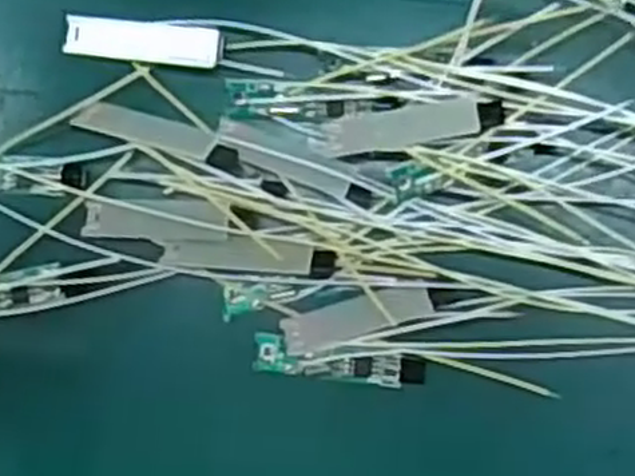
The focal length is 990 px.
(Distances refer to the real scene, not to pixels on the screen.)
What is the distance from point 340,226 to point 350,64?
34 mm

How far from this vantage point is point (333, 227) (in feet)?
0.69

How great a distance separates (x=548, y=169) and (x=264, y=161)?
61 millimetres

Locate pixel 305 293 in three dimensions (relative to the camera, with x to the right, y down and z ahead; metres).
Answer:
(-0.003, 0.012, 0.213)

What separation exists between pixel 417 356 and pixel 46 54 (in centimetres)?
10.5

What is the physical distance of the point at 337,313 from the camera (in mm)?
210

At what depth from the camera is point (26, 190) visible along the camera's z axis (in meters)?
0.22

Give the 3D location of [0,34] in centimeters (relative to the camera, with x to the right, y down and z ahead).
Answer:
(-7.1, -4.5, 22.0)

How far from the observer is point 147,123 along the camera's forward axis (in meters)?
0.21

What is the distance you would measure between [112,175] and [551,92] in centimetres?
9.4

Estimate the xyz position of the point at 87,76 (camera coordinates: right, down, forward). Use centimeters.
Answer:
(-5.1, -3.6, 21.8)

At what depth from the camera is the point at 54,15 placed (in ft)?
0.72

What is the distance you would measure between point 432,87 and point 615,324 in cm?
6.4

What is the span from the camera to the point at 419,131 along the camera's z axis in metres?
0.20

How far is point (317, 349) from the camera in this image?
211mm

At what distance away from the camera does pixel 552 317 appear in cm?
21.1

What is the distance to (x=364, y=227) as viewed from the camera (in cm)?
20.9
